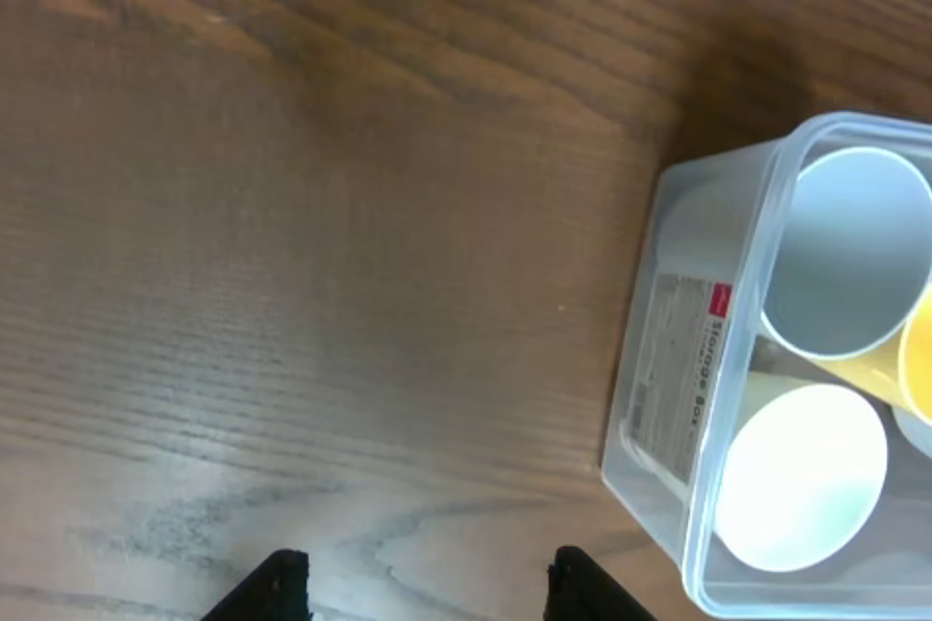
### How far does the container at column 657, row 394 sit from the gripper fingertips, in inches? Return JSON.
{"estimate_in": 8.2}

